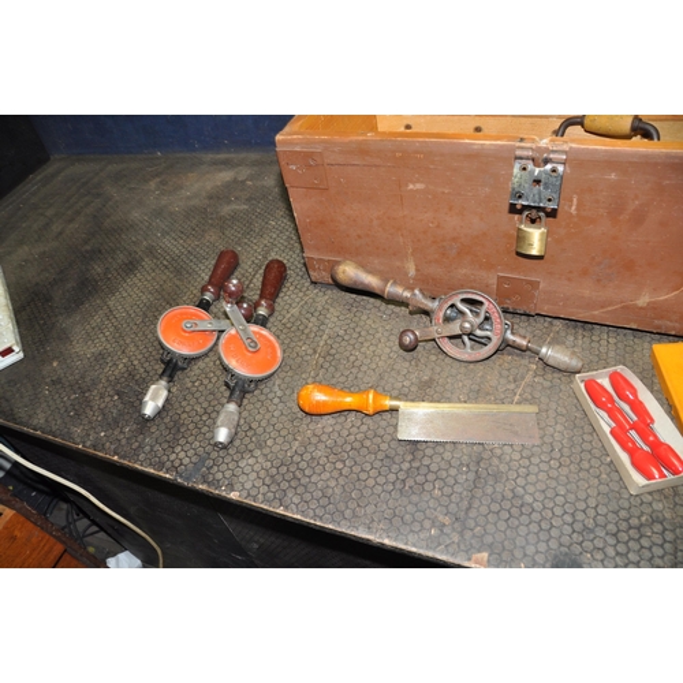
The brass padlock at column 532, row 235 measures 3.3 centimetres across.
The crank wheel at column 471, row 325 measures 8.5 centimetres across.
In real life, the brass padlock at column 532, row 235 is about 5.0 centimetres long.
